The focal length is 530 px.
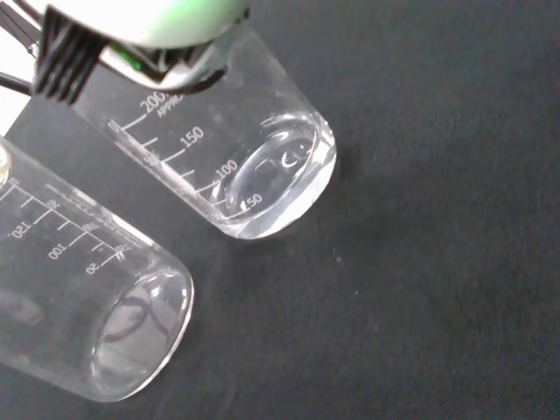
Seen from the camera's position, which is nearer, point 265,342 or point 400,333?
point 400,333

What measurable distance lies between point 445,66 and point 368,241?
0.261ft

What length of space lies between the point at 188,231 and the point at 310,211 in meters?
0.072

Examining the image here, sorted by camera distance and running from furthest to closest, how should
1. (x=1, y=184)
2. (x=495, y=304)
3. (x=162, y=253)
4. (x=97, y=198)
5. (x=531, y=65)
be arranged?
(x=97, y=198)
(x=162, y=253)
(x=531, y=65)
(x=1, y=184)
(x=495, y=304)

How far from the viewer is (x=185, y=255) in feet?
0.780

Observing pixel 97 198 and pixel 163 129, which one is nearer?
pixel 163 129

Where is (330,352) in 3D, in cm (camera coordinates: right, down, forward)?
(1.4, 4.2, 16.0)

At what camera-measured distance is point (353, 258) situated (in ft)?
0.577

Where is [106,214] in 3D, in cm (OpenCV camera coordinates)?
(-6.5, 0.1, 19.9)

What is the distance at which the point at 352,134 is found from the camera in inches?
8.55

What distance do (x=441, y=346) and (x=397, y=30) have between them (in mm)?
157

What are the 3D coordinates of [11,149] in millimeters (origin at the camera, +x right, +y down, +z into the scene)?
(-84, -19, 168)

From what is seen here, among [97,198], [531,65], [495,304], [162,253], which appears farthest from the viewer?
[97,198]

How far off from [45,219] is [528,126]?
0.154 m

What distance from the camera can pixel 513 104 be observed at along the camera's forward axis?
0.572 ft

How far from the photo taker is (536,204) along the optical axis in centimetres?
14.8

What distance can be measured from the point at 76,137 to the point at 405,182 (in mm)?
340

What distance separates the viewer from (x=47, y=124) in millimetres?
527

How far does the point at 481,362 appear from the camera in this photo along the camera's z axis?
0.430ft

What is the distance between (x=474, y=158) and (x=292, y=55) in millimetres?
150

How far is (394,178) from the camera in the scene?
0.614 ft

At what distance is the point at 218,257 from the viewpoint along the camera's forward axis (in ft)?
0.728

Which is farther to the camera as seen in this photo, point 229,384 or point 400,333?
point 229,384
